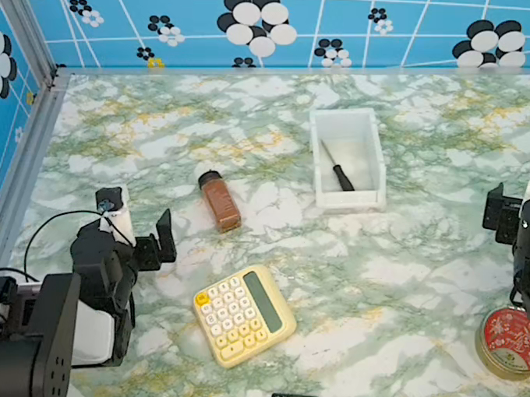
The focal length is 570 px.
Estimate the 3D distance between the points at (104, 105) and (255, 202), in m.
0.392
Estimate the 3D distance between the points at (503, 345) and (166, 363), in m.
0.495
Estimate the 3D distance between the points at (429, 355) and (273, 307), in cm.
24.1
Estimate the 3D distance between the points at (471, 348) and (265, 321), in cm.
31.1
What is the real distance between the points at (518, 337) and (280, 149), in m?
0.509
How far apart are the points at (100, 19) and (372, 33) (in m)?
0.560
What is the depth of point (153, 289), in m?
0.923
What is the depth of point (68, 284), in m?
0.521
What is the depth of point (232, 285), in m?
0.903
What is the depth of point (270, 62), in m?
1.259
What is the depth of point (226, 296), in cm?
88.8
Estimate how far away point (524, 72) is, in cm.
124.8
